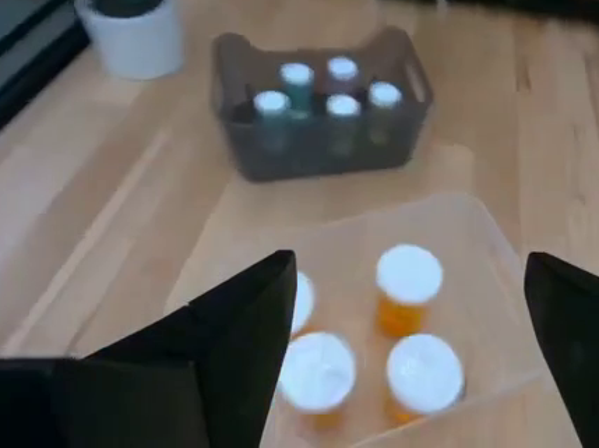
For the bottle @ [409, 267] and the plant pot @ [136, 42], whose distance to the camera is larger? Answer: the plant pot
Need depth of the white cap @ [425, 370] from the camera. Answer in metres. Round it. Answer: approx. 0.28 m
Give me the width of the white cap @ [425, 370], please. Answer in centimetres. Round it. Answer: approx. 5 cm
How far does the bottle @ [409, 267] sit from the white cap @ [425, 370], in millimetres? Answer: approx. 68 mm
